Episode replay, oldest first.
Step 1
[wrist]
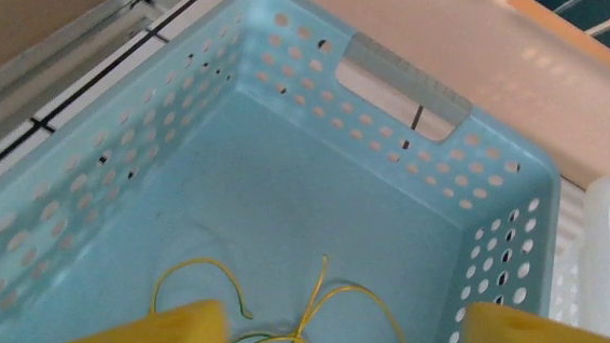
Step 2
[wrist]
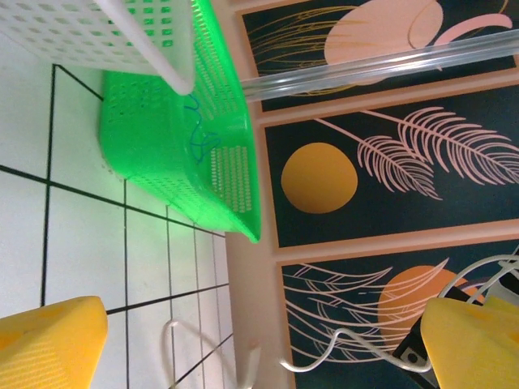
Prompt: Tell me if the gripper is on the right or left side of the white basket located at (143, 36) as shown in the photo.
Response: right

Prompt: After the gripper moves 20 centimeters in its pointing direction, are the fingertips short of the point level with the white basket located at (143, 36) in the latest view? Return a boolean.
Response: false

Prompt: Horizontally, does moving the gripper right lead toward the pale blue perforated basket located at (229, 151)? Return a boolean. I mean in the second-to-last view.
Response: false

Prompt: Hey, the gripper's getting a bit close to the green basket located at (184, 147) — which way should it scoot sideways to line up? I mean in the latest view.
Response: left

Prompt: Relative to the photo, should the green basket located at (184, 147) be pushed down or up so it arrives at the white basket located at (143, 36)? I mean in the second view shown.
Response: up

